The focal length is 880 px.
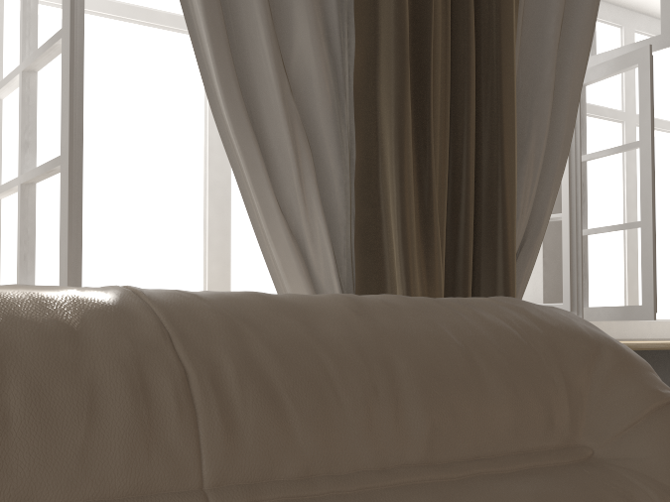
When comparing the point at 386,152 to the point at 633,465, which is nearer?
the point at 633,465

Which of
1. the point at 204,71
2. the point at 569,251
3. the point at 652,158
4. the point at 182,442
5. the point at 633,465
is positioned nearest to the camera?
the point at 182,442

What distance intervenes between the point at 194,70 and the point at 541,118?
44.2 inches

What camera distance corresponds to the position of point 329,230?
206cm

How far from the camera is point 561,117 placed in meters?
2.50

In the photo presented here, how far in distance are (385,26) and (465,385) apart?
1.08 meters

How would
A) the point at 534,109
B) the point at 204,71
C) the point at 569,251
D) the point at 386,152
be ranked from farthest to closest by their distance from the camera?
the point at 569,251
the point at 534,109
the point at 386,152
the point at 204,71

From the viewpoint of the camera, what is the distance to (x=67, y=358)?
892 millimetres

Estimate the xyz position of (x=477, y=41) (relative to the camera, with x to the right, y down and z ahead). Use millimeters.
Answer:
(354, -521, 2252)

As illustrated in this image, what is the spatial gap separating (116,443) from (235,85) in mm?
1146

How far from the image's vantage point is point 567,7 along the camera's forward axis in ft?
8.50

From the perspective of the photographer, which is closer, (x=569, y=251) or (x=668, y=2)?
(x=569, y=251)

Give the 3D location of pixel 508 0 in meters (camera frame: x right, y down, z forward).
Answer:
(0.43, -0.62, 2.26)

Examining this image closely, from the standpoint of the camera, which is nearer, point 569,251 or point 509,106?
point 509,106

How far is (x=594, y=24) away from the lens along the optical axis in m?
2.63

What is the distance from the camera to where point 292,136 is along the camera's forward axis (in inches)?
76.1

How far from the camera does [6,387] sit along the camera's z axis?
833mm

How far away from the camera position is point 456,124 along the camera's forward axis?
2.20m

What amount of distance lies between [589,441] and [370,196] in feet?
2.81

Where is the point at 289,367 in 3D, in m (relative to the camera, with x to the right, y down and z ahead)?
(-0.05, 0.14, 1.04)

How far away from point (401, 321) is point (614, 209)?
3060 mm

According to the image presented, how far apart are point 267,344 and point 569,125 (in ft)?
5.55

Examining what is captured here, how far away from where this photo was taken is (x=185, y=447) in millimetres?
908
